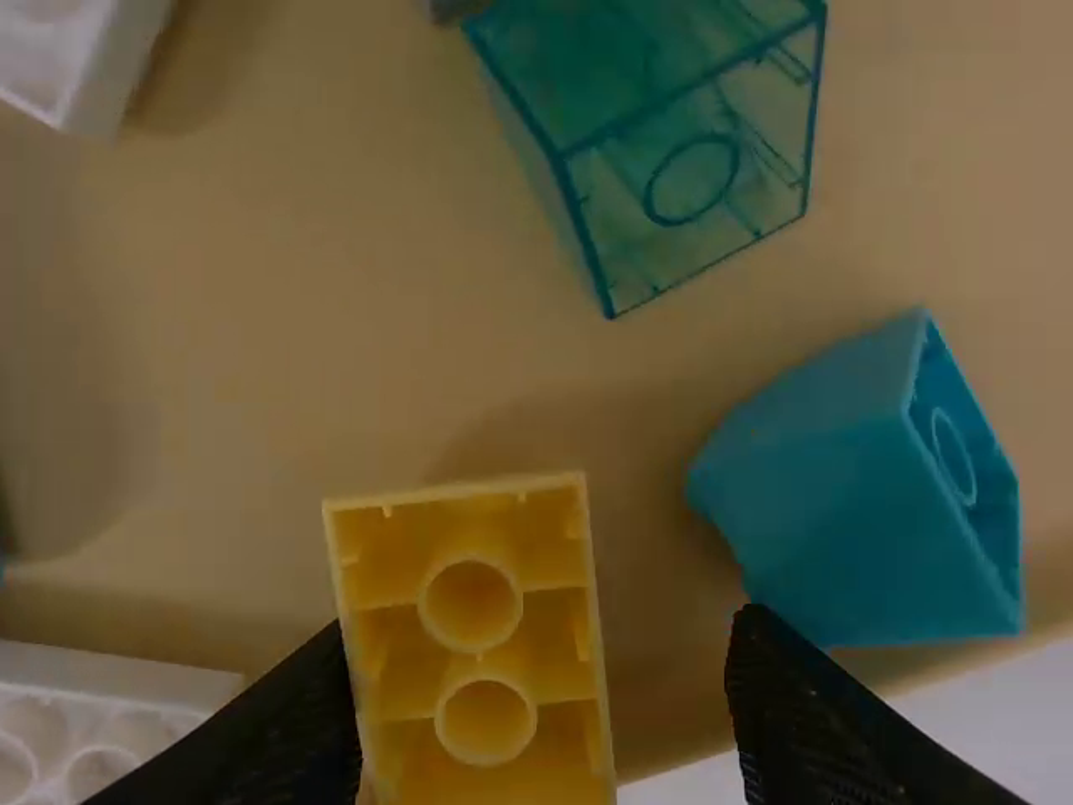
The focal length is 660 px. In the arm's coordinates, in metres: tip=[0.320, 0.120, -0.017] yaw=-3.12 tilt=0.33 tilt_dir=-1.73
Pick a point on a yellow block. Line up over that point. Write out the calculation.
Yellow block: pixel (471, 606)
Spot straight below the gripper: (554, 646)
Error right in the image ≈ -0.011 m
Error up in the image ≈ 0.011 m
Image right, in the arm's axes = (cos(yaw), sin(yaw)) = (cos(-3.12), sin(-3.12)) = (-1.000, -0.022)
Image up, in the arm's axes = (-sin(yaw), cos(yaw)) = (0.022, -1.000)
Move = error right · image right + error up · image up = -0.011 · (-1.000, -0.022) + 0.011 · (0.022, -1.000) = (0.011, -0.011) m
Target = tip + move = (0.320, 0.120) + (0.011, -0.011) = (0.331, 0.109) m
Distance to move = √(0.011² + (-0.011)²) = 0.016 m
Lined up to begin with (within 0.02 m)? 0.016 < 0.02, so yes
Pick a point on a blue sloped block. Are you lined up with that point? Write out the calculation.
Blue sloped block: pixel (839, 487)
Spot straight below the gripper: (554, 646)
Error right in the image ≈ 0.034 m
Error up in the image ≈ 0.026 m
Image right, in the arm's axes = (cos(yaw), sin(yaw)) = (cos(-3.12), sin(-3.12)) = (-1.000, -0.022)
Image up, in the arm's axes = (-sin(yaw), cos(yaw)) = (0.022, -1.000)
Move = error right · image right + error up · image up = 0.034 · (-1.000, -0.022) + 0.026 · (0.022, -1.000) = (-0.033, -0.027) m
Target = tip + move = (0.320, 0.120) + (-0.033, -0.027) = (0.287, 0.093) m
Distance to move = √((-0.033)² + (-0.027)²) = 0.043 m
Lined up (within 0.02 m)? 0.043 ≥ 0.02, so no
